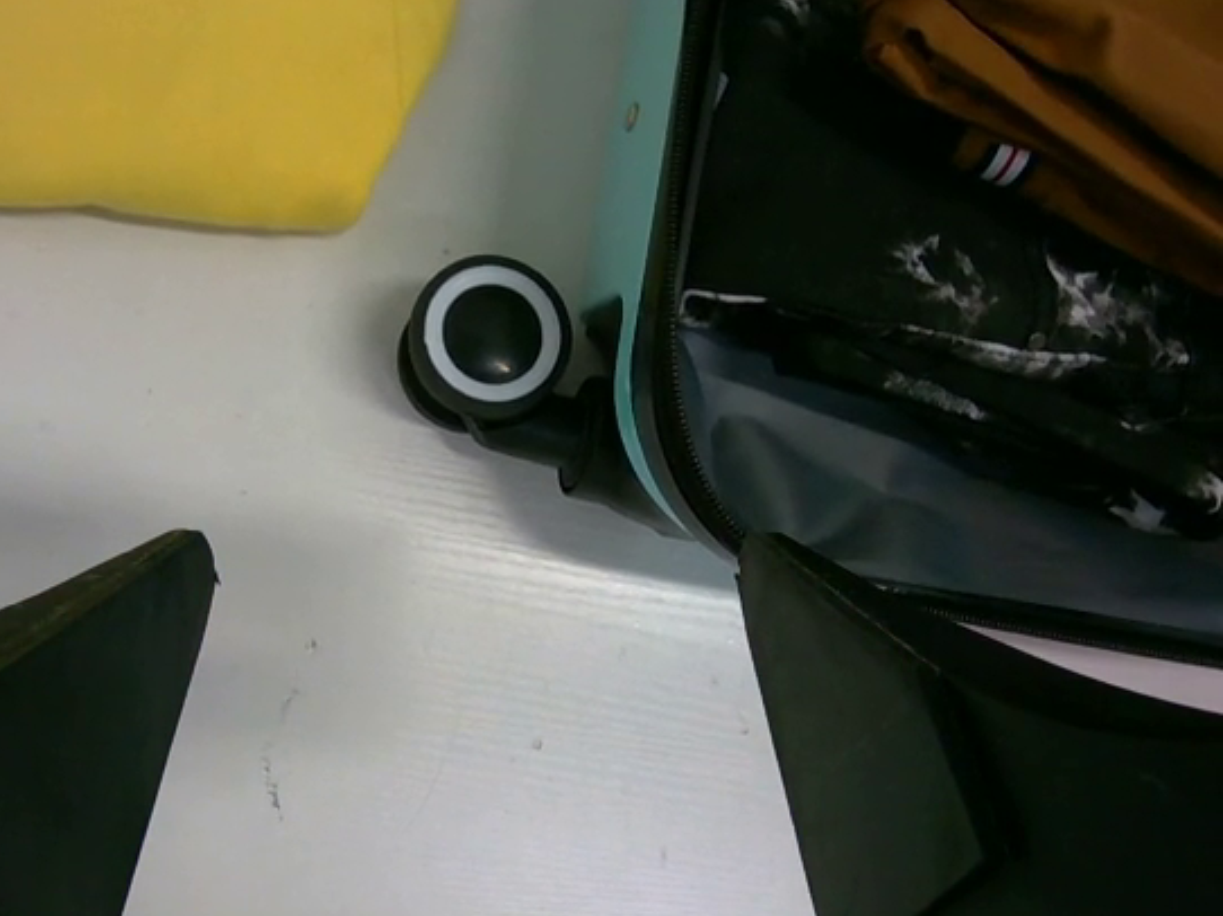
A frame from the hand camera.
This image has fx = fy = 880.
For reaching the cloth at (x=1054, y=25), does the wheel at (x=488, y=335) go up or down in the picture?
up

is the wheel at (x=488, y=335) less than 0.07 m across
yes

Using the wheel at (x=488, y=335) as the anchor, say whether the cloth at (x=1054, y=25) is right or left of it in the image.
right

